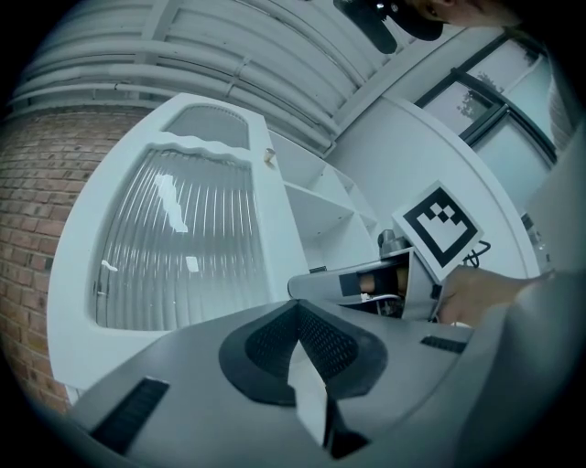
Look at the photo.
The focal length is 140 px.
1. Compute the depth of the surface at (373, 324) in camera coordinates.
The distance between the lens and the surface at (373, 324) is 61 millimetres.
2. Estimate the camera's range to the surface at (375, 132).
Along the camera's viewing axis, the surface at (375, 132) is 999 millimetres out.
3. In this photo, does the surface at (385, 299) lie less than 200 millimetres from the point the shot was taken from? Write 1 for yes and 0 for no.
1
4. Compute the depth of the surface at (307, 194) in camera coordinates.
Relative to the camera, the surface at (307, 194) sits at a depth of 375 millimetres.
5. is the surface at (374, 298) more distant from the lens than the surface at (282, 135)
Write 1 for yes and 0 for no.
0
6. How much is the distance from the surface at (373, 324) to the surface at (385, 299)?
The distance of the surface at (373, 324) from the surface at (385, 299) is about 60 millimetres.
